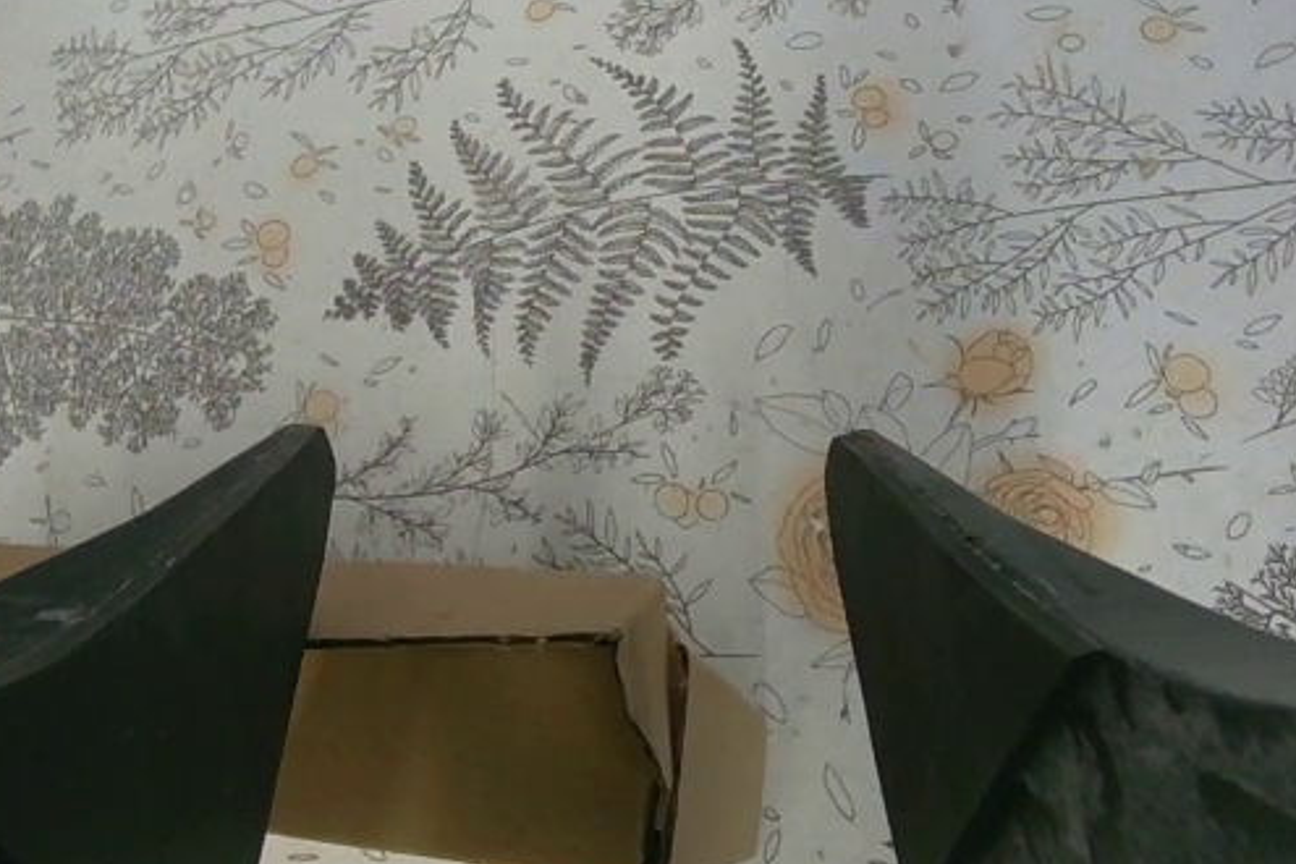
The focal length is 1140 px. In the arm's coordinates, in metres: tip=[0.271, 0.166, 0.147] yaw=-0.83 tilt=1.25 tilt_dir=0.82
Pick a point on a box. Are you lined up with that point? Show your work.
Box: pixel (514, 731)
Spot straight below the gripper: (726, 598)
Gap right in the image ≈ -0.012 m
Gap up in the image ≈ -0.034 m
Image right, in the arm's axes = (cos(yaw), sin(yaw)) = (cos(-0.83), sin(-0.83)) = (0.675, -0.738)
Image up, in the arm's axes = (-sin(yaw), cos(yaw)) = (0.738, 0.675)
Move = gap right * image right + gap up * image up = -0.012 * (0.675, -0.738) + (-0.034) * (0.738, 0.675) = (-0.033, -0.014) m
Target = tip + move = (0.271, 0.166) + (-0.033, -0.014) = (0.238, 0.152) m
Length of the move = sqrt((-0.033)^2 + (-0.014)^2) = 0.036 m
Lined up (within 0.02 m)? 0.036 >= 0.02, so no
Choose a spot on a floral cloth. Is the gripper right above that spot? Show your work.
Floral cloth: pixel (593, 85)
Spot straight below the gripper: (726, 598)
Gap right in the image ≈ -0.034 m
Gap up in the image ≈ 0.151 m
Image right, in the arm's axes = (cos(yaw), sin(yaw)) = (cos(-0.83), sin(-0.83)) = (0.675, -0.738)
Image up, in the arm's axes = (-sin(yaw), cos(yaw)) = (0.738, 0.675)
Move = gap right * image right + gap up * image up = -0.034 * (0.675, -0.738) + 0.151 * (0.738, 0.675) = (0.088, 0.127) m
Target = tip + move = (0.271, 0.166) + (0.088, 0.127) = (0.359, 0.293) m
Length of the move = sqrt(0.088^2 + 0.127^2) = 0.155 m
Lined up (within 0.02 m)? 0.155 >= 0.02, so no
